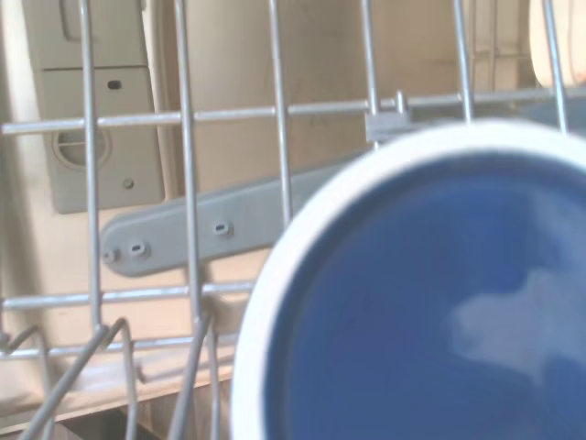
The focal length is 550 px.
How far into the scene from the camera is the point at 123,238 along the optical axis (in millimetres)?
230

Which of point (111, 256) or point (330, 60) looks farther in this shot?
point (330, 60)

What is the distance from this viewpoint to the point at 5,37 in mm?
376

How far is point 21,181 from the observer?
0.40m

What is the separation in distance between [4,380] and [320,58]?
1.195 ft

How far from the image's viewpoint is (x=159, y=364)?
447 millimetres

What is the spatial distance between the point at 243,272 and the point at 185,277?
51 mm

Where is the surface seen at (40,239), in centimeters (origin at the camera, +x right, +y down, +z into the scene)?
(-19.1, 1.2, 40.8)

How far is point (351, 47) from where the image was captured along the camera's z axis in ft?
1.62

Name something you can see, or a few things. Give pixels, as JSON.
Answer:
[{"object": "mug", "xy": [440, 311]}, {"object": "rack", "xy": [187, 183]}]

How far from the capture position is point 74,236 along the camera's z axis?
412 mm

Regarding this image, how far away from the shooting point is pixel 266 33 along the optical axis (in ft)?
1.50

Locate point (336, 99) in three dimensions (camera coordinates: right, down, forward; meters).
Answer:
(0.033, -0.114, 0.505)

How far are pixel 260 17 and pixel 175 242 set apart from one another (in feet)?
0.92

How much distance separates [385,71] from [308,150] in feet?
0.35

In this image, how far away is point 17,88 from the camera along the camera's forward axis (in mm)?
384
